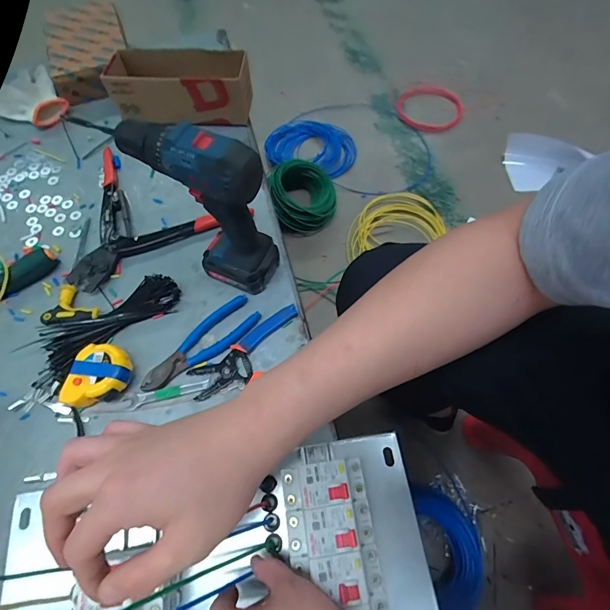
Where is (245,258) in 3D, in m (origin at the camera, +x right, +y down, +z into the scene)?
(-0.073, -0.058, 0.467)

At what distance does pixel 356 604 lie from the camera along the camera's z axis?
298mm

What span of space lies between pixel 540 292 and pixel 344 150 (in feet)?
3.948

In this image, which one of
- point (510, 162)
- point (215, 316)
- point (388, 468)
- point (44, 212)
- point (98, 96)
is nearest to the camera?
point (388, 468)

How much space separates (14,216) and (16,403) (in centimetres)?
32.3

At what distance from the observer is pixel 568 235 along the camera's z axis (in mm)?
266

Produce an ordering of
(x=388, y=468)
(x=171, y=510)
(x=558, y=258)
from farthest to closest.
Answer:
1. (x=388, y=468)
2. (x=558, y=258)
3. (x=171, y=510)

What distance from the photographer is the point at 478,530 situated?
2.536 feet

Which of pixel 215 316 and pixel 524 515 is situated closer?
pixel 215 316

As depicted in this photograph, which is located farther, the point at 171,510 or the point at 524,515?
the point at 524,515

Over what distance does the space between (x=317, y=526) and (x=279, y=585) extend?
5.2 cm

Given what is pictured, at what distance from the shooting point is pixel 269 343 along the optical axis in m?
0.486

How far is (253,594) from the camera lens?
0.364 m

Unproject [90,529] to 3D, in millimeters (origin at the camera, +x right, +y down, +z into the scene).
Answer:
(-127, 133, 224)

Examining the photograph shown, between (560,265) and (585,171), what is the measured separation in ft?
0.230

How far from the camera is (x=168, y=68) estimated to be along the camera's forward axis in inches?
26.79

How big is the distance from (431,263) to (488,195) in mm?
1270

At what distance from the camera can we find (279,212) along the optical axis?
1.078 metres

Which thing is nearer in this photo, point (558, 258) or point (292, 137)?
point (558, 258)

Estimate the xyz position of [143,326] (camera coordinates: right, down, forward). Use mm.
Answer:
(-217, 29, 508)

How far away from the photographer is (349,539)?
12.42 inches

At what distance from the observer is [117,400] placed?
0.460 metres

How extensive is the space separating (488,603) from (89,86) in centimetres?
122.8
